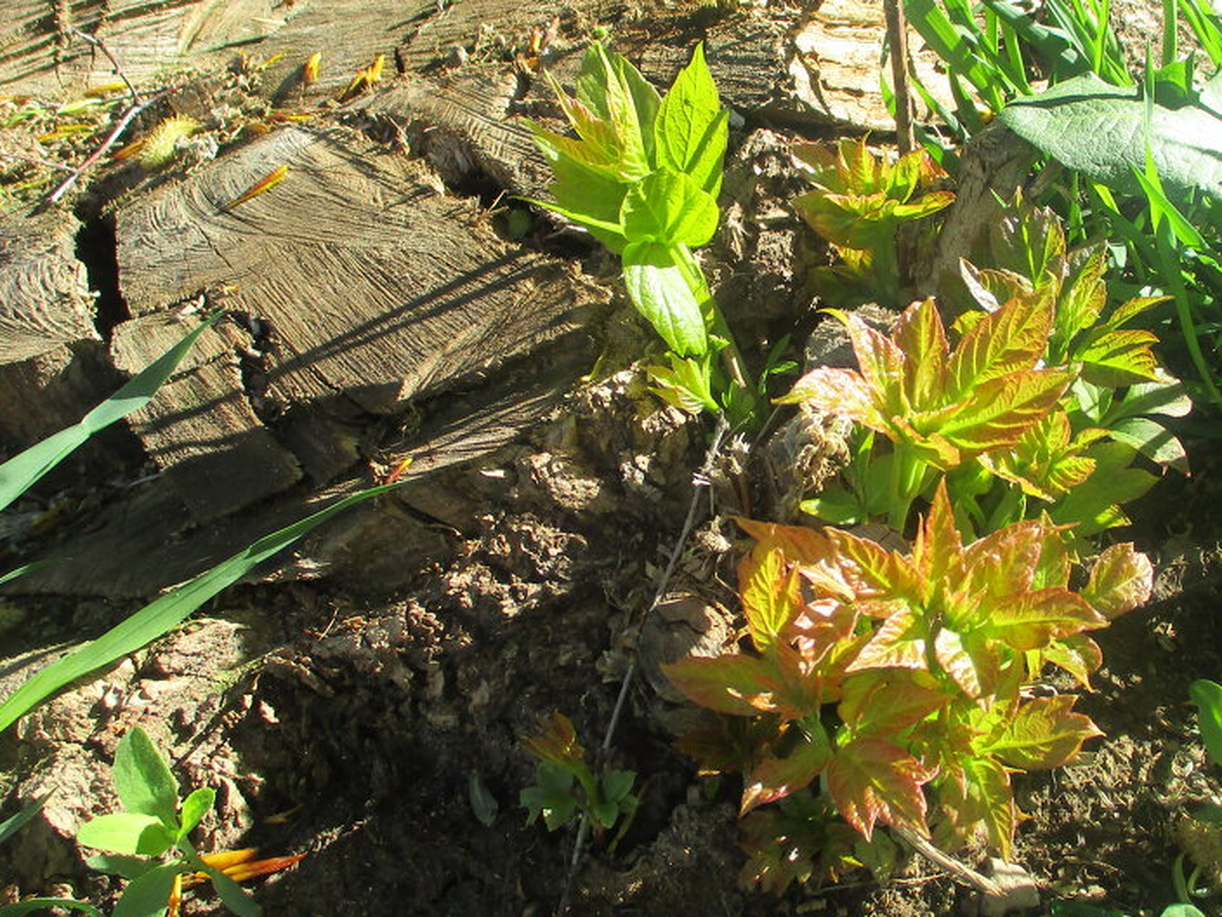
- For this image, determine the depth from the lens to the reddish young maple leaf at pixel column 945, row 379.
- ~45.5 cm.
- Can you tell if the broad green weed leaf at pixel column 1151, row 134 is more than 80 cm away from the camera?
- No.
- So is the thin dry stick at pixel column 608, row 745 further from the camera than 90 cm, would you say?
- No.
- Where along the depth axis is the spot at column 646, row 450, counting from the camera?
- ~52.0 cm.
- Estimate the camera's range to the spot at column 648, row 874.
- ~47.4 cm.
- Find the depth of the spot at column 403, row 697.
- ~51.5 cm.
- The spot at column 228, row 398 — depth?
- ~55.2 cm.
